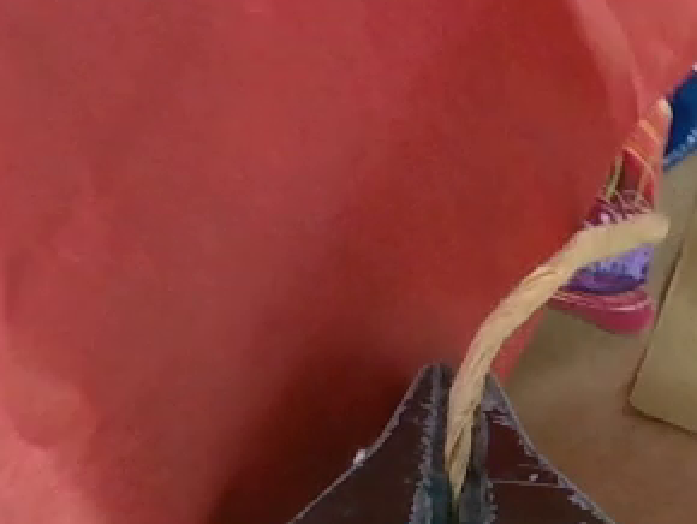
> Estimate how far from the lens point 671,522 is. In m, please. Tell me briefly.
The camera sees point 671,522 at a depth of 0.259 metres.
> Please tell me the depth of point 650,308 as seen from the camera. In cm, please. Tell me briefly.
From the viewpoint of this photo, point 650,308 is 28.2 centimetres away.
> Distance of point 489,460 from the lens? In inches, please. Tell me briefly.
In camera coordinates, point 489,460 has a depth of 4.3 inches.
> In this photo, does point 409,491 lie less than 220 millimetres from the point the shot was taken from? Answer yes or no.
Yes
